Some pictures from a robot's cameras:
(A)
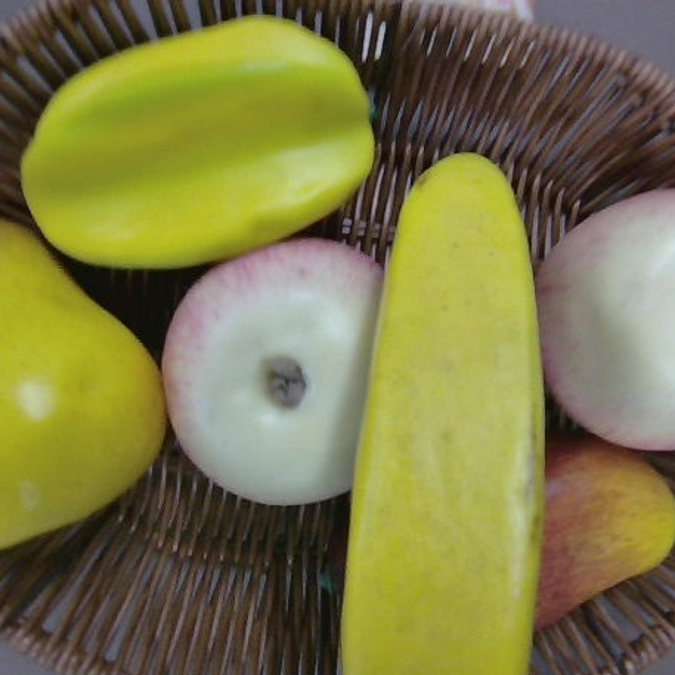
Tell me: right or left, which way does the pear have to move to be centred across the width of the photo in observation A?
right
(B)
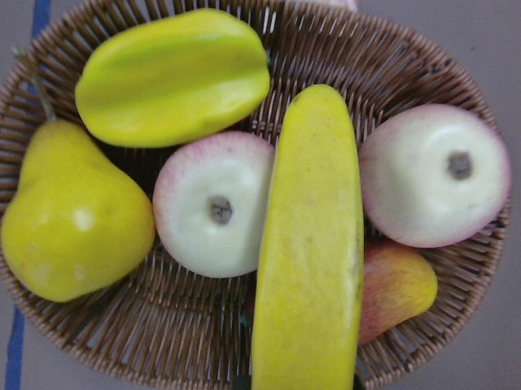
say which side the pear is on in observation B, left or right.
left
